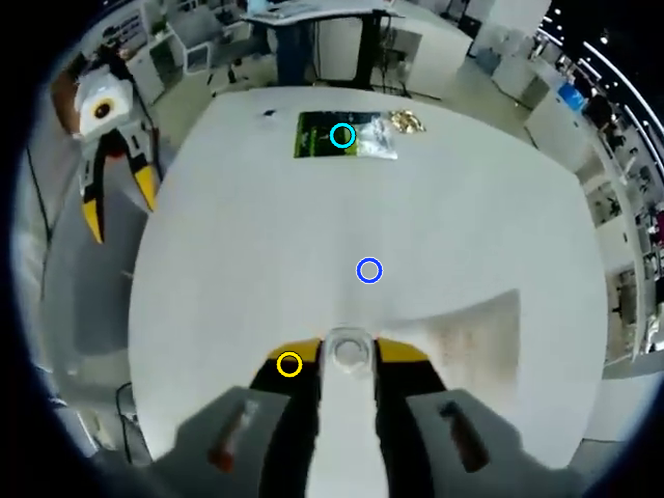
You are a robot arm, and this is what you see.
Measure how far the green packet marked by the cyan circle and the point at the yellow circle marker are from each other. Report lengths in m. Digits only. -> 0.334
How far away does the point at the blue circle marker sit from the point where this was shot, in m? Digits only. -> 0.255
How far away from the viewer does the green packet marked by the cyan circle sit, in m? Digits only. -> 0.322
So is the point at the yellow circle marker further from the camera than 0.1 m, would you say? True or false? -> False
